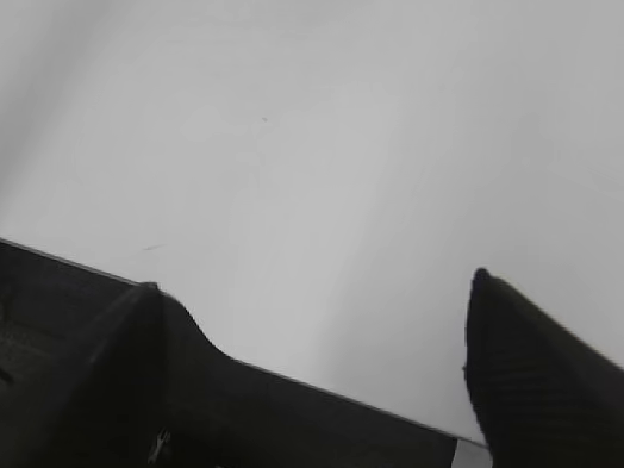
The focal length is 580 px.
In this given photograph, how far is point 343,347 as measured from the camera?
0.35 metres

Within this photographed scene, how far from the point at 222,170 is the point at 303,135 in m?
0.06

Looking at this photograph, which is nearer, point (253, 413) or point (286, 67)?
point (286, 67)

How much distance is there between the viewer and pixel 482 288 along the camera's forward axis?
0.369 ft

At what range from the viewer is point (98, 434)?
8.9 centimetres

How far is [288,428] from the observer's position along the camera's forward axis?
3.638 feet

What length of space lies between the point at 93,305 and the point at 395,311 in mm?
986

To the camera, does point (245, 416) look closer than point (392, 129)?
No

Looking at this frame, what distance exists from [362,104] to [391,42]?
6.0 cm

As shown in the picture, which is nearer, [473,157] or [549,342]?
[549,342]

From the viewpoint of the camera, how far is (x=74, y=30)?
0.46 m

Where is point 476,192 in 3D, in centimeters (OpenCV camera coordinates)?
(10.9, -2.8, 38.4)

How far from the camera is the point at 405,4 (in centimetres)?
44.7

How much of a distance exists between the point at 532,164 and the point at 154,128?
26.5 cm

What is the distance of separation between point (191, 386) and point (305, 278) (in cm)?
85.8

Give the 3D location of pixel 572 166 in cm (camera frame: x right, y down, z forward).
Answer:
(17.4, -4.5, 38.8)

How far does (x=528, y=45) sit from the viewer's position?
16.79 inches

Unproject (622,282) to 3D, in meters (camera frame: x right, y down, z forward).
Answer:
(0.188, 0.029, 0.357)

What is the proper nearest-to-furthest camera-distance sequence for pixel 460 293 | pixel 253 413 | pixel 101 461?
pixel 101 461, pixel 460 293, pixel 253 413

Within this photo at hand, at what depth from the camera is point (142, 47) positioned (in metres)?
0.45

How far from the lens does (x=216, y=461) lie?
43.30 inches

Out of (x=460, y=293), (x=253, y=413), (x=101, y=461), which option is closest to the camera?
(x=101, y=461)

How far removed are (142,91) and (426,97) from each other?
209 millimetres
